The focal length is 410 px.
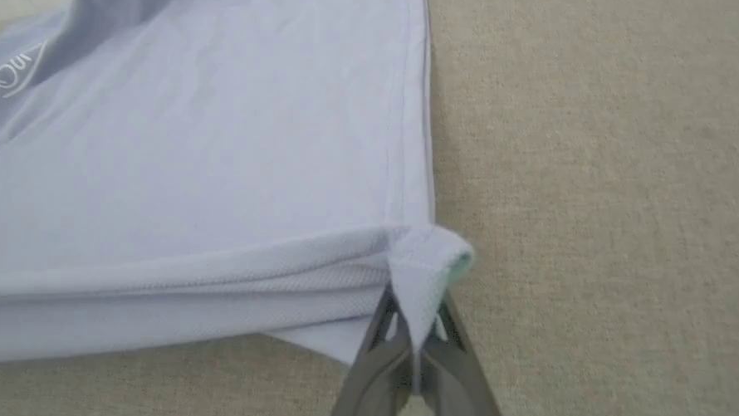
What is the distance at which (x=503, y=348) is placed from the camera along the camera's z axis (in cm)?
15.9

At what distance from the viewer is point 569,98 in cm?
22.4

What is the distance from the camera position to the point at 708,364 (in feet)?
0.454

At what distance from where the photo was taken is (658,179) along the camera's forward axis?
0.185 m

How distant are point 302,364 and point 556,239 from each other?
124 millimetres

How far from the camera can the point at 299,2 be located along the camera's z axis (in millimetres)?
329

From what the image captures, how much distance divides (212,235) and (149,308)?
4.2 centimetres

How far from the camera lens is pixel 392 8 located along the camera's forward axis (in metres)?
0.300

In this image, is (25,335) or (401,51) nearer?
(25,335)

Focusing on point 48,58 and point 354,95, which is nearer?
point 354,95

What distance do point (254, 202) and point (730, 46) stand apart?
303 millimetres

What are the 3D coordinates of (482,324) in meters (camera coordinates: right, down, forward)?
(0.047, 0.049, 0.165)

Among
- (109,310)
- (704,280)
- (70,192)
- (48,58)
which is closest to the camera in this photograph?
(704,280)

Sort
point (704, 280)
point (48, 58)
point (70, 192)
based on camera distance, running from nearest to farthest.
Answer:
point (704, 280), point (70, 192), point (48, 58)

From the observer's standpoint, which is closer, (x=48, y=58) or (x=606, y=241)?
(x=606, y=241)

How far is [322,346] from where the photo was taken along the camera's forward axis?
169 mm

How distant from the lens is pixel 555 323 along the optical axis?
0.159 meters

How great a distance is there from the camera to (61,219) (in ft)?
0.760

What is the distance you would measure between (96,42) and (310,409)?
0.325 meters

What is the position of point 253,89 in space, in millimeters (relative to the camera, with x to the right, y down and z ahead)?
(-71, -74, 270)

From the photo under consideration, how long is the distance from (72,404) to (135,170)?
0.122 metres

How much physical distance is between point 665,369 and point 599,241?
58 mm

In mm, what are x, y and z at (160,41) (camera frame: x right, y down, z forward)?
(-152, -122, 325)
